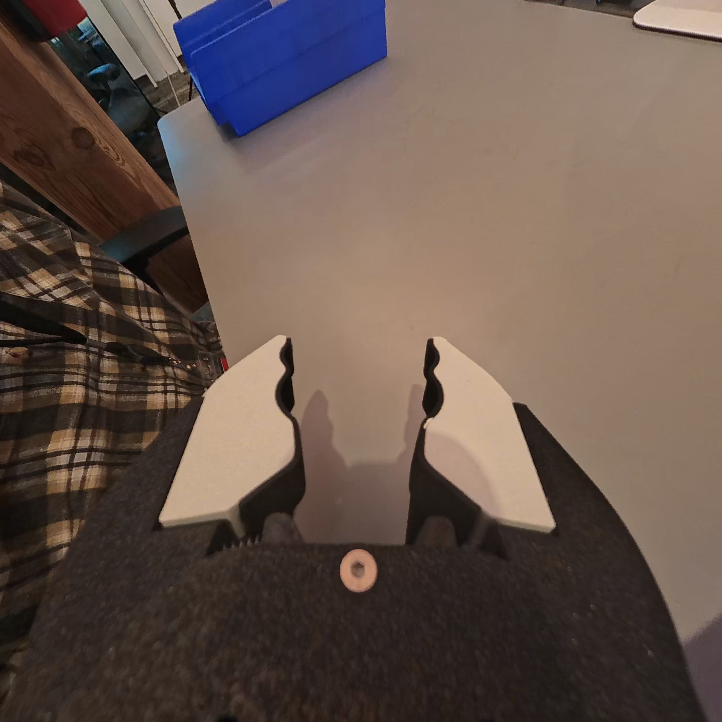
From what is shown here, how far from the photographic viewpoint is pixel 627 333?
0.19 meters

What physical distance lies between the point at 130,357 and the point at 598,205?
0.43 meters

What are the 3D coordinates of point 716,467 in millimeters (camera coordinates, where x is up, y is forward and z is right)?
(-54, 152, 178)

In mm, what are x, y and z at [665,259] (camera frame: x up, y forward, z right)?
(70, 209, 210)

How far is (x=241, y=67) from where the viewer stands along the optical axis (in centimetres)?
40.4

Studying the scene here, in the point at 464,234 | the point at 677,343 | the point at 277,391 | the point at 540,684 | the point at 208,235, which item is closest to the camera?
the point at 540,684

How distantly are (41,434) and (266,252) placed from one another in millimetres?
235

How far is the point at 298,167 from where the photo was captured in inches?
15.27

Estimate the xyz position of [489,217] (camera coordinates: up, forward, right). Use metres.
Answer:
(0.126, 0.267, 0.114)

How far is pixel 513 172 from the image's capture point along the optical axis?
11.22 inches

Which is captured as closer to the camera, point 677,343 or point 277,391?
point 277,391

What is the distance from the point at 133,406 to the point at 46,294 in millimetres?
117

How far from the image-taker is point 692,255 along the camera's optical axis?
20.5cm

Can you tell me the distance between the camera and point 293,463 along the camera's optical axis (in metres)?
0.07

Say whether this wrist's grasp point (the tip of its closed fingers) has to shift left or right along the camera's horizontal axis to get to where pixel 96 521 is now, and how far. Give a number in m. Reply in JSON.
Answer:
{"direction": "left", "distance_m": 0.051}

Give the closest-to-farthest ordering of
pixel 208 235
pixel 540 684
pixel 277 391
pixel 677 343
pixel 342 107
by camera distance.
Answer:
pixel 540 684 → pixel 277 391 → pixel 677 343 → pixel 208 235 → pixel 342 107

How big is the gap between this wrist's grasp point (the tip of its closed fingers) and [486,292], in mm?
139

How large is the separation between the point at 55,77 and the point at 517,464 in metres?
0.94

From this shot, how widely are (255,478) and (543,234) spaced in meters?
0.28

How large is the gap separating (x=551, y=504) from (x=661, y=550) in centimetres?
14.3

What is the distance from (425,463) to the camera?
0.07 m

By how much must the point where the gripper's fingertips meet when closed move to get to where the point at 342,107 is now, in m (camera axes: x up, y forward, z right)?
(0.352, 0.288, -0.027)

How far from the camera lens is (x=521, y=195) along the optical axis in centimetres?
27.0

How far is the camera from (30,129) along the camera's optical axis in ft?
1.81

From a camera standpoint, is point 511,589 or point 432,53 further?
point 432,53

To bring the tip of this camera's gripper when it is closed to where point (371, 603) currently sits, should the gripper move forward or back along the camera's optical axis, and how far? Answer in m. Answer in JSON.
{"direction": "back", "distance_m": 0.098}

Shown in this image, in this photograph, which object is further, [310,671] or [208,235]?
[208,235]
